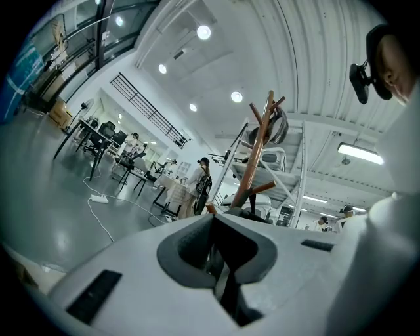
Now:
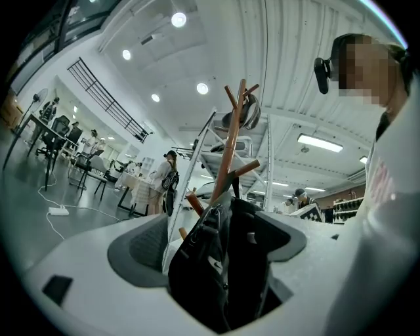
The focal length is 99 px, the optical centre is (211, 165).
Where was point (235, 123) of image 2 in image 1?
[260, 140]
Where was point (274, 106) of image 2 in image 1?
[311, 112]
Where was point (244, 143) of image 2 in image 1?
[276, 155]
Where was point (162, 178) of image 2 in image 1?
[196, 182]
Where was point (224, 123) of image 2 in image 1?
[250, 139]
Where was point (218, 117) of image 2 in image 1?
[250, 127]
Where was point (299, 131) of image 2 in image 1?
[339, 140]
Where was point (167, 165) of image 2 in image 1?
[201, 170]
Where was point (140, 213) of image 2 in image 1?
[172, 212]
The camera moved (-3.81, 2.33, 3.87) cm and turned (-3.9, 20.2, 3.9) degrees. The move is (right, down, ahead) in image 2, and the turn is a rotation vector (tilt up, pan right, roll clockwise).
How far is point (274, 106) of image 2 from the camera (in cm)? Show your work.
In image 1: (311, 112)
Lens distortion: too large to triangulate
Depth by eye ≈ 150.3 cm
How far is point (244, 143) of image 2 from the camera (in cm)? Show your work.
In image 1: (276, 155)
Lens distortion: too large to triangulate
Depth by eye ≈ 74.4 cm
